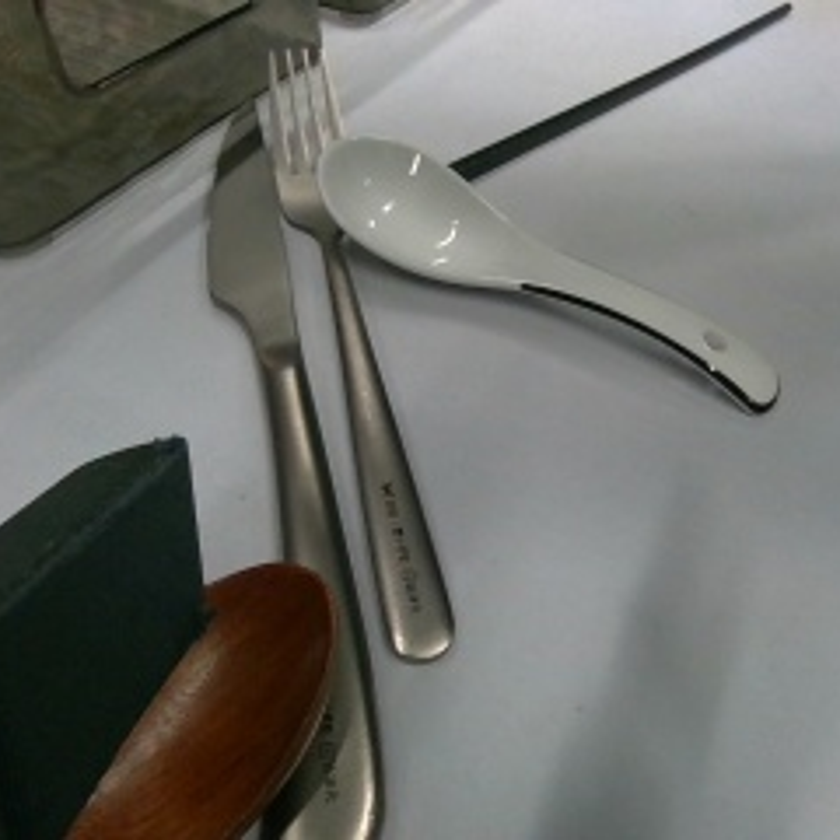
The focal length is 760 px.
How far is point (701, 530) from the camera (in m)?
0.166
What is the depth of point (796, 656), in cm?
14.9
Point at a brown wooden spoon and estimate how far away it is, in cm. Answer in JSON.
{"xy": [222, 733], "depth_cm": 11.1}
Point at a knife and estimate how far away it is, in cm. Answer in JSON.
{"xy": [330, 803], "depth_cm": 12.0}
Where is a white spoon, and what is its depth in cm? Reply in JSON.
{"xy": [404, 201], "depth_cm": 20.8}
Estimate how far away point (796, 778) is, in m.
0.134
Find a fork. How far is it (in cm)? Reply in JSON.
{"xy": [306, 131], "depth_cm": 25.6}
